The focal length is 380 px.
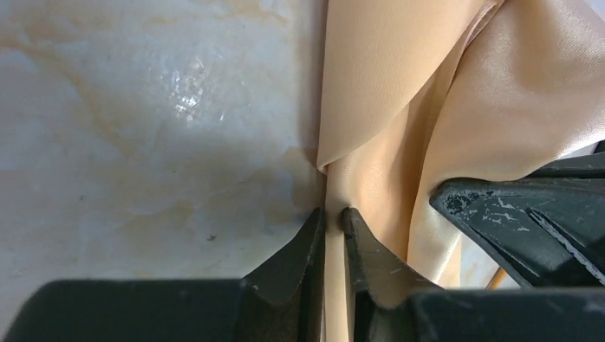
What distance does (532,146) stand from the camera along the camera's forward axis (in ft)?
0.416

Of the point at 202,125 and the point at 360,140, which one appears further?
the point at 360,140

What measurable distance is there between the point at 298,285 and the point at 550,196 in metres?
0.105

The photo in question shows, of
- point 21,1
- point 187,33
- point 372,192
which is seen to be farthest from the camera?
point 372,192

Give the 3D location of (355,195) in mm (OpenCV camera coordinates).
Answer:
(22, 10, 149)

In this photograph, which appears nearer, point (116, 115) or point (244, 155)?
point (116, 115)

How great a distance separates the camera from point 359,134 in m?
0.129

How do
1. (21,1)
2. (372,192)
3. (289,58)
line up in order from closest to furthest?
1. (21,1)
2. (289,58)
3. (372,192)

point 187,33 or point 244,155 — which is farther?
point 244,155

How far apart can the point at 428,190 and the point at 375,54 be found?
0.062m

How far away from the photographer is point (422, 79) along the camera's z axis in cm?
12.8

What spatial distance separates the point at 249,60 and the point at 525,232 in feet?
0.393

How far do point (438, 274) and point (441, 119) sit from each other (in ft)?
0.264

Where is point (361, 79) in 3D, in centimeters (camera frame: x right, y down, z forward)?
(2.0, -3.0, 12.2)

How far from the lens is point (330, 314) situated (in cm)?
16.8

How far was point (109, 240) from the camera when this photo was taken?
0.102 m

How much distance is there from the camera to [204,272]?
0.413 ft

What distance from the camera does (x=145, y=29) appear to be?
0.291ft

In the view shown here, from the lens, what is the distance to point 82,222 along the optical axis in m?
0.096

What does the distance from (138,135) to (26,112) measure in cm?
2.2

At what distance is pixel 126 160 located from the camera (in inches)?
3.82

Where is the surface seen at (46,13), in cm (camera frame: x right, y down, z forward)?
(-5.0, -3.1, 7.7)

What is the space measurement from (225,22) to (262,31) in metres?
0.012
